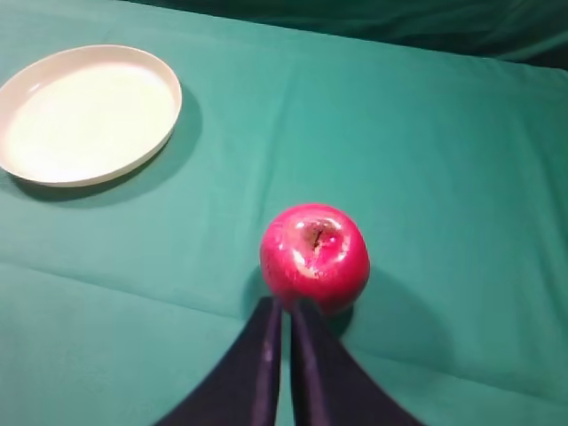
**Question:** What's the distance to the surface at column 258, row 77 from the camera position?
**Answer:** I'd estimate 0.478 m.

**Question:** Between the apple at column 314, row 257 and the yellow plate at column 84, row 114, how far is it?
**Answer:** Roughly 0.302 m in a straight line.

**Question:** How do the surface at column 188, row 211 and the yellow plate at column 84, row 114 compare, which is closer to the camera?
**Answer:** Should be the surface at column 188, row 211.

**Question:** What depth would a depth sensor at the camera report for the surface at column 539, row 127?
**Answer:** The depth is 0.433 m.

**Question:** Figure out whether the apple at column 314, row 257 or the surface at column 133, row 234 is nearer the camera.
**Answer:** The apple at column 314, row 257, I think.

**Question:** Can you estimate how far the surface at column 258, row 77 is from the surface at column 133, row 234?
**Answer:** Roughly 0.220 m in a straight line.

